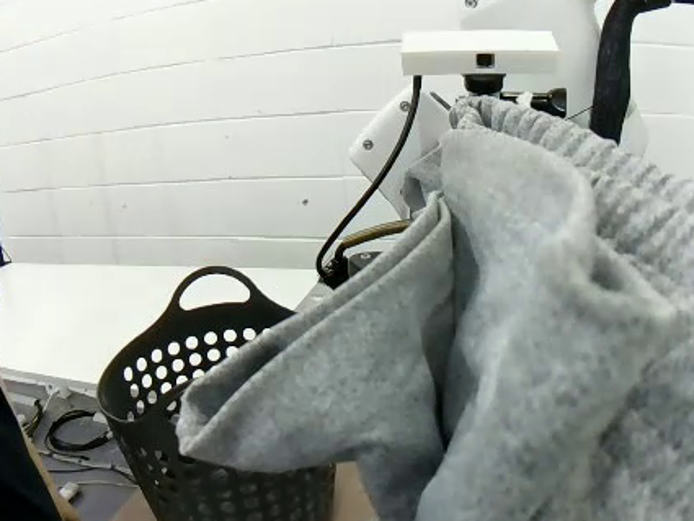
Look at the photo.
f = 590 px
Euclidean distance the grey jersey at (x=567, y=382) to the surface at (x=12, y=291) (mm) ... 1596
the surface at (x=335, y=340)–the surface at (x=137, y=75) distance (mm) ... 1939
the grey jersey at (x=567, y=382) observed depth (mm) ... 70
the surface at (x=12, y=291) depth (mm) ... 1381
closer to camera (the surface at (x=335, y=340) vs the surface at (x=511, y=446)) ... surface at (x=511, y=446)
